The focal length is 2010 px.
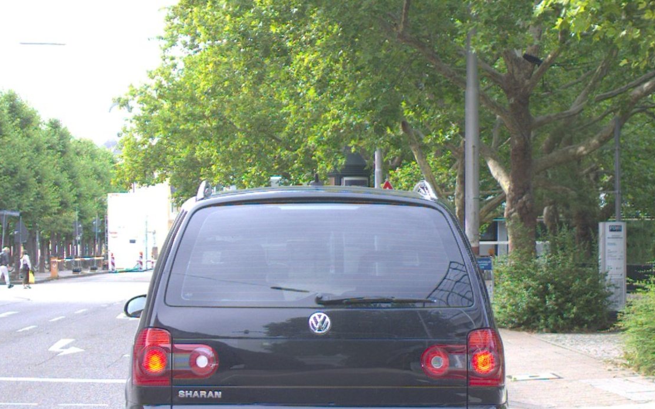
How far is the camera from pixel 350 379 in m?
8.39

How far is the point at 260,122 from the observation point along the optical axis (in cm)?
7077

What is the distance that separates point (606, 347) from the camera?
3038 cm

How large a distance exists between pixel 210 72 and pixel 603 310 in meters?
40.9

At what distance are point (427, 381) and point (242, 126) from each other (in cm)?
6602

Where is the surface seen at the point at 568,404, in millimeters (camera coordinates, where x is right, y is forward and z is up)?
(2472, 20649, -2041)

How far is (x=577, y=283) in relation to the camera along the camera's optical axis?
119 feet

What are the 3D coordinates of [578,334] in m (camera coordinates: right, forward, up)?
(4.27, 34.27, -2.20)

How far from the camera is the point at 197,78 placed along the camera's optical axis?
247ft

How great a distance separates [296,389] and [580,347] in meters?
22.7

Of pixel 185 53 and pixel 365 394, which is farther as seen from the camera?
pixel 185 53

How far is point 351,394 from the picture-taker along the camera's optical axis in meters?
8.35

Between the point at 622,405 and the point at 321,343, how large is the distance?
1238 centimetres

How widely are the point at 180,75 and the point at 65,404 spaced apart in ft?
181

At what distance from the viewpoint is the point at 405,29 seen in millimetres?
44510

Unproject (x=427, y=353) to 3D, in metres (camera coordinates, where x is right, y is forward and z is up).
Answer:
(0.41, 8.34, -0.61)

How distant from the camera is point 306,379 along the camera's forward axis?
27.4 ft

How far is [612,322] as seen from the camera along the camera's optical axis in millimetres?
36563

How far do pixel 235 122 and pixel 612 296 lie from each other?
3678 centimetres
